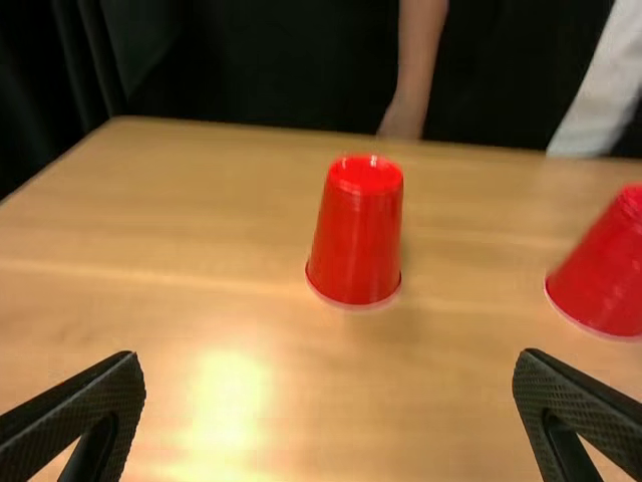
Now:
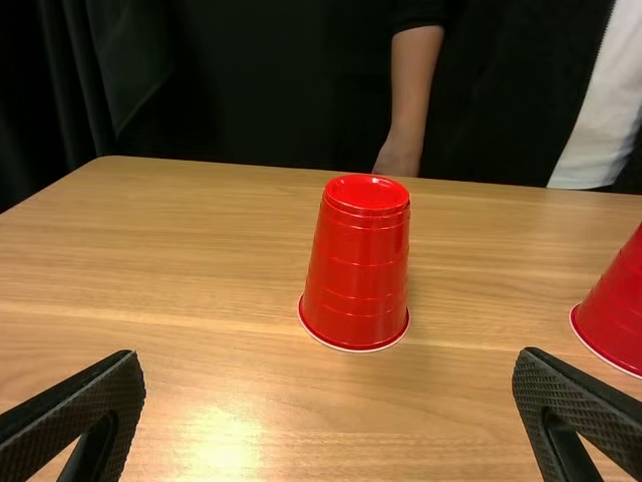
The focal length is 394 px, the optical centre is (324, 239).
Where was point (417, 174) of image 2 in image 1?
[422, 135]
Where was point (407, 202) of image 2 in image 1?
[401, 183]
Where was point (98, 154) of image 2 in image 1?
[110, 113]
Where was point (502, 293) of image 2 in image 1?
[486, 259]
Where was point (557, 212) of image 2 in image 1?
[550, 180]
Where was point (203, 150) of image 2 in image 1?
[211, 109]
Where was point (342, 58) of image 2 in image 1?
[349, 19]
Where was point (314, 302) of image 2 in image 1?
[318, 266]
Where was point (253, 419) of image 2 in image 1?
[266, 363]
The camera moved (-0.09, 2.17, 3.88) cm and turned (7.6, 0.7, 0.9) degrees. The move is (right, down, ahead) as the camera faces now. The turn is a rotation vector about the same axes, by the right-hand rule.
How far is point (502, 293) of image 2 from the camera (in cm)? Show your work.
In image 1: (486, 259)
Lens distortion: small
Without the rotation = (486, 259) rotated by (-7.6, -0.7, -0.9) degrees = (484, 309)
Shift in x = 484 - 502 = -18 px
Pixels from centre = 484 - 324 = 160 px
Depth = (focal length * move right - pixels from centre * move ahead) / shift = (394 * (-0.09) - 160 * 3.88) / (-18) = (-35.46 - 620.8) / (-18) = -656.26 / (-18) = 36.5 cm
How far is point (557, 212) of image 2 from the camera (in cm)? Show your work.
In image 1: (550, 180)
Lens distortion: small
Without the rotation = (550, 180) rotated by (-7.6, -0.7, -0.9) degrees = (541, 229)
Shift in y = 229 - 212 = 17 px
Pixels from centre = 229 - 239 = -10 px
Depth = (focal length * move down - pixels from centre * move ahead) / shift = (394 * 2.17 - (-10) * 3.88) / 17 = (854.98 - (-38.8)) / 17 = 893.78 / 17 = 52.6 cm
